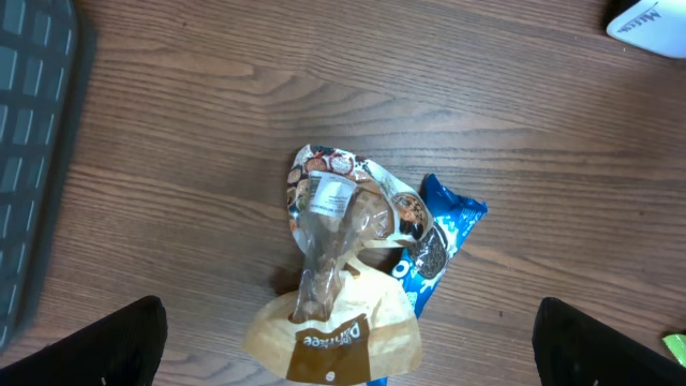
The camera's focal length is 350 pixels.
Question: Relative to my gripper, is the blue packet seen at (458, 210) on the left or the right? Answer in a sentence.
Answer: From the hand's current position, the blue packet seen at (458, 210) is to the right.

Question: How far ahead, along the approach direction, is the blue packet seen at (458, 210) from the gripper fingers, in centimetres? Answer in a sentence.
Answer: The approach depth from the fingertips to the blue packet seen at (458, 210) is about 19.2 centimetres.

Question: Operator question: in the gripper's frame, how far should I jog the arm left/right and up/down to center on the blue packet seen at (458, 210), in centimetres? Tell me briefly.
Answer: Shift 9.8 centimetres right and 7.2 centimetres down.

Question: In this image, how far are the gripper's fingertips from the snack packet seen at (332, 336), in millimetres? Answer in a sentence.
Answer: The Euclidean distance from the gripper fingertips to the snack packet seen at (332, 336) is 213 millimetres.

